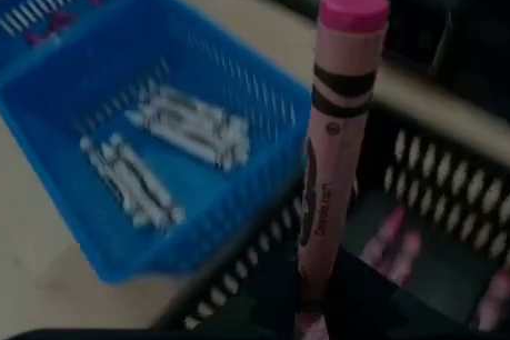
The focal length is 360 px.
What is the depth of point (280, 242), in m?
0.153
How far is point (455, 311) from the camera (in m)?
0.154
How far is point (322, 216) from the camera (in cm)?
7.2
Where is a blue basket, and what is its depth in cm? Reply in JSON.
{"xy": [65, 89], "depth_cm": 21.6}
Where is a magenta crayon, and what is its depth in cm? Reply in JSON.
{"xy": [353, 17], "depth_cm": 4.5}
